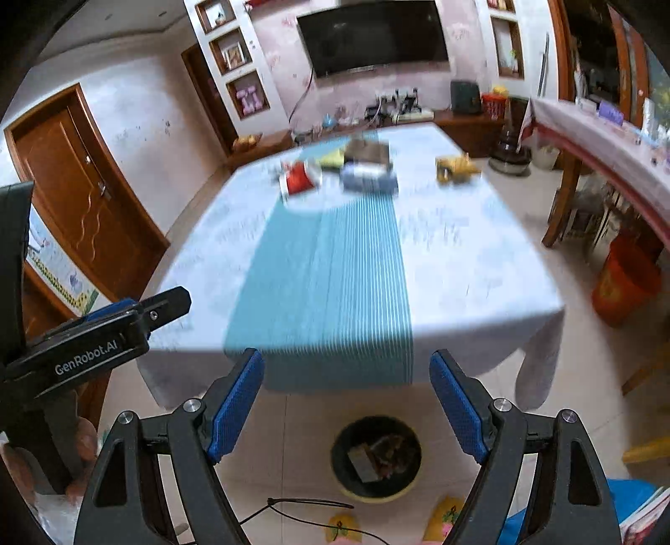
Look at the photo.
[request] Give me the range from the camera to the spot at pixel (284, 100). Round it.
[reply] The spot at pixel (284, 100) lies at roughly 200 centimeters from the camera.
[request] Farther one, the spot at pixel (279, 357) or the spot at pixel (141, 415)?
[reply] In this photo, of the spot at pixel (279, 357) and the spot at pixel (141, 415), the more distant one is the spot at pixel (141, 415).
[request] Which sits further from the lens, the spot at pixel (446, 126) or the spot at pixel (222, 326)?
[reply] Of the spot at pixel (222, 326) and the spot at pixel (446, 126), the one sitting further away is the spot at pixel (446, 126).
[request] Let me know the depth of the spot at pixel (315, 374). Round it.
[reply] Measured from the camera, the spot at pixel (315, 374) is 33 centimeters away.
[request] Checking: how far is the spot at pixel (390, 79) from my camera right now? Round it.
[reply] From the viewpoint of this photo, the spot at pixel (390, 79) is 188 centimeters away.
